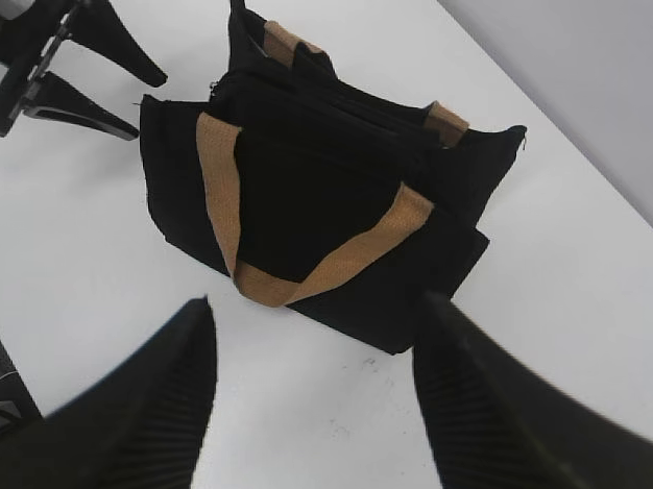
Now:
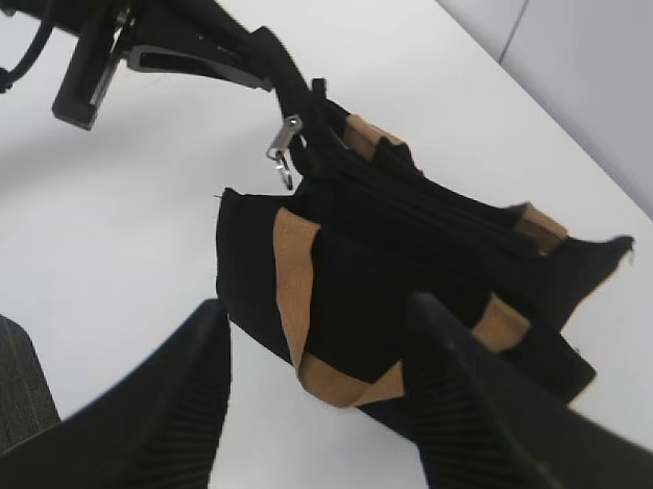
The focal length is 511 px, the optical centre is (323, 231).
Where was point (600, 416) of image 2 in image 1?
[507, 302]
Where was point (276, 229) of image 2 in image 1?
[199, 136]
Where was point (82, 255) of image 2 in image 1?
[4, 186]
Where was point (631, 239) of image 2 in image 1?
[524, 128]
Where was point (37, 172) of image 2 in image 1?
out of view
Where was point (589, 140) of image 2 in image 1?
[500, 55]
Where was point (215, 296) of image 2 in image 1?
[150, 218]
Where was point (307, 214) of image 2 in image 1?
[228, 118]
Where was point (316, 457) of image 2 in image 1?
[256, 357]
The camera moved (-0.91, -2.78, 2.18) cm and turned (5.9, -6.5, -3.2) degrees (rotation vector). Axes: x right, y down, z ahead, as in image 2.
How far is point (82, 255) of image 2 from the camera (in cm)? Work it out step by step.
In image 1: (4, 186)
Lens distortion: small
Corrected for the turn = (4, 186) rotated by (-5.9, 6.5, 3.2) degrees = (82, 225)
Parallax in y = 225 - 255 = -30 px
Pixels from centre = 225 - 231 = -6 px
Depth = (focal length · move down - pixels from centre · move ahead) / parallax = (511 · (-2.78) - (-6) · 2.18) / (-30) = (-1420.58 - (-13.08)) / (-30) = -1407.5 / (-30) = 46.9 cm
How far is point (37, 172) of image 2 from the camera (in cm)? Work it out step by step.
In image 1: out of view, so can't triangulate
Depth ≈ 51.3 cm
